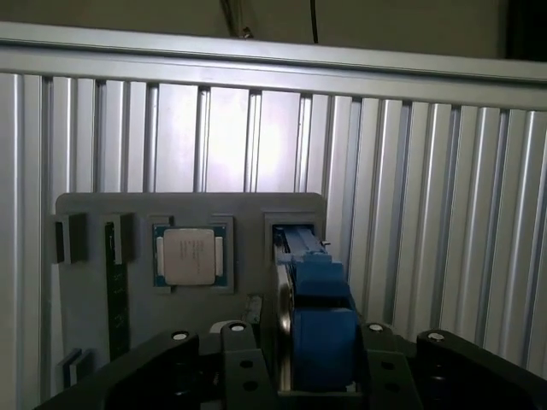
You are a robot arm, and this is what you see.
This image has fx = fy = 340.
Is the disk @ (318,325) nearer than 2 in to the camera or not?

No.

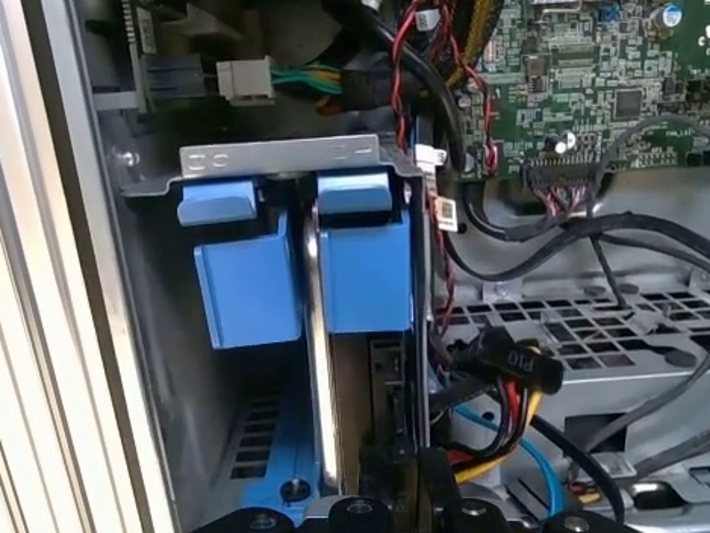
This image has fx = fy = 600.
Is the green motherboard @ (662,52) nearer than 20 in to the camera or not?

Yes.

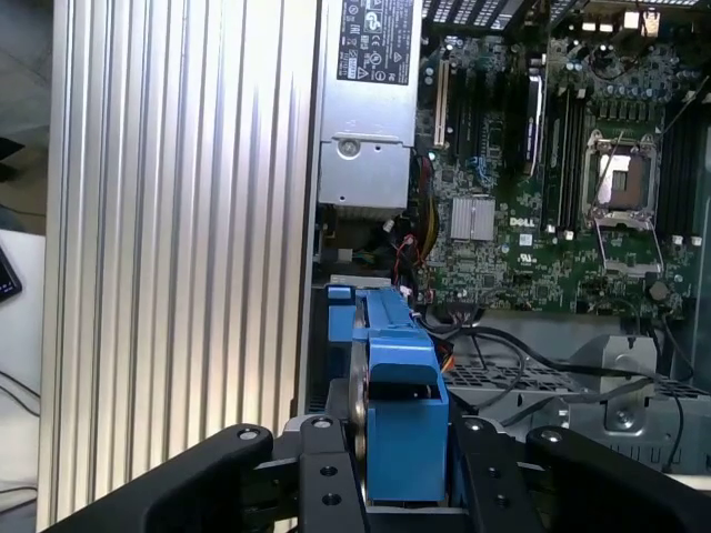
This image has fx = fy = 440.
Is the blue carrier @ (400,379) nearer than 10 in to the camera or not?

Yes.

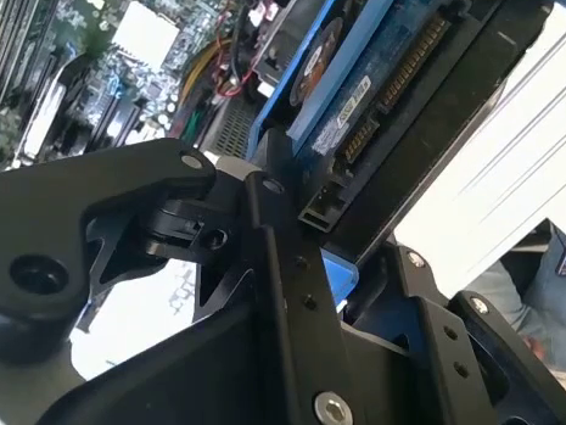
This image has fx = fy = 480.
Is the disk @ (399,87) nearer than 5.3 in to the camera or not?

Yes.

